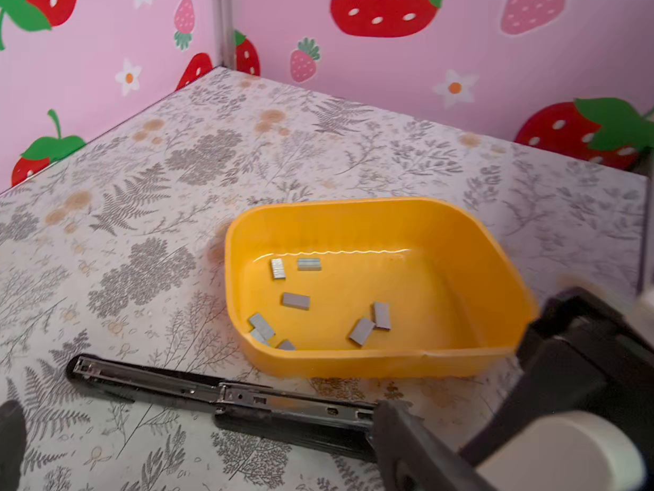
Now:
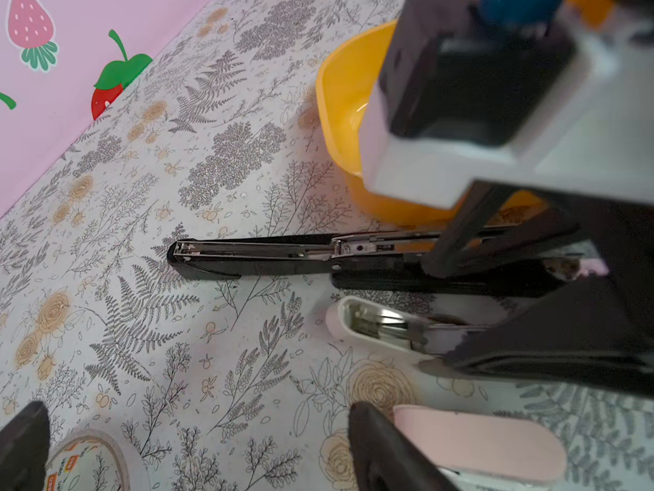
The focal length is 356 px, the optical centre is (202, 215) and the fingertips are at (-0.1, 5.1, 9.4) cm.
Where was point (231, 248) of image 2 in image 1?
[130, 374]
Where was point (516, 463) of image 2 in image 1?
out of view
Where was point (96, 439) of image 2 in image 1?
out of view
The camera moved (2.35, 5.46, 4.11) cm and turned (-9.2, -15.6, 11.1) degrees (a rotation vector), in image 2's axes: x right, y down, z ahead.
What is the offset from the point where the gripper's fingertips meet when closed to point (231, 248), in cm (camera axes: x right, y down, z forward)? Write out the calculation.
In image 1: (130, 374)
Lens distortion: small, but non-square pixels can throw off triangulation
Depth ~ 29.2 cm
Right of the camera = (x - centre x) * depth / focal length = (231 - 202) * 29.2 / 356 = 2.4 cm
Down from the camera = (y - centre y) * depth / focal length = (248 - 215) * 29.2 / 356 = 2.7 cm
Offset = (right, down, depth) - fingertips = (2.4, 2.7, 29.2) - (-0.1, 5.1, 9.4) = (2.5, -2.4, 19.8) cm
Between the fingers? no
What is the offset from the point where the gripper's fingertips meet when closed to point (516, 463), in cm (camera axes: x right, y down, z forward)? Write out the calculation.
In image 1: out of view, so can't triangulate
Depth ~ 15.2 cm
Right of the camera ~ 13.5 cm
Down from the camera ~ 9.9 cm
Offset = (right, down, depth) - fingertips = (13.5, 9.9, 15.2) - (-0.1, 5.1, 9.4) = (13.6, 4.8, 5.8) cm
Between the fingers? no
